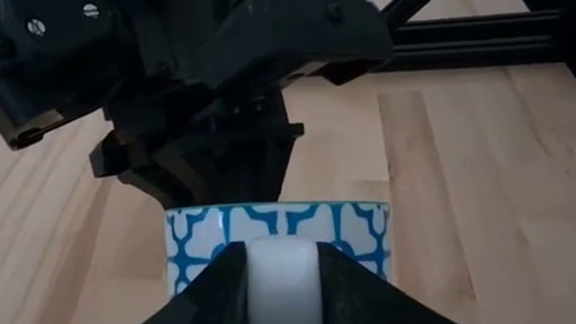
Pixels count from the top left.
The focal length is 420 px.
The z-distance from the camera to pixel (122, 51) is 152 mm.
Between pixel (406, 275) and pixel (363, 67), the one that lies farther from the camera is pixel (406, 275).
Measured in 3D, the distance from pixel (430, 154) to pixel (390, 80) is 122 mm.
Pixel (33, 158) lies at roughly 434 mm from the camera.
Relative to the camera, pixel (390, 80) sits at a depth of 484 mm.
The direct distance between pixel (33, 158) and pixel (363, 67) works out to 417 mm.
The real-world distance between pixel (122, 51) and pixel (406, 275) is approximately 251 mm.
